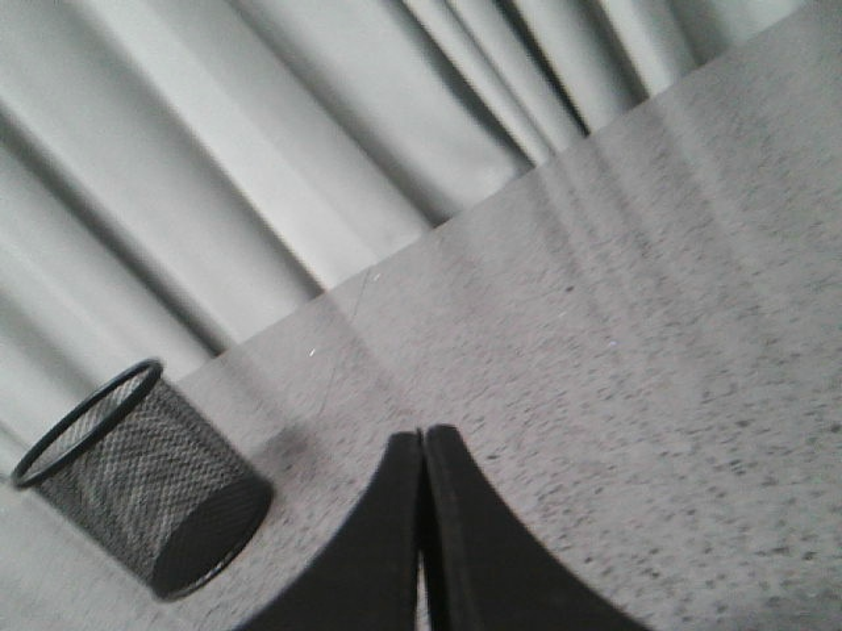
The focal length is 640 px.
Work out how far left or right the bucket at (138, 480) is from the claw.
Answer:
0.135 m left.
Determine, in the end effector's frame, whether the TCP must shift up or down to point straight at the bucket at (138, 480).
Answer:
Down.
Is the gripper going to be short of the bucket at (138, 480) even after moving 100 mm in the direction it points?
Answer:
Yes.
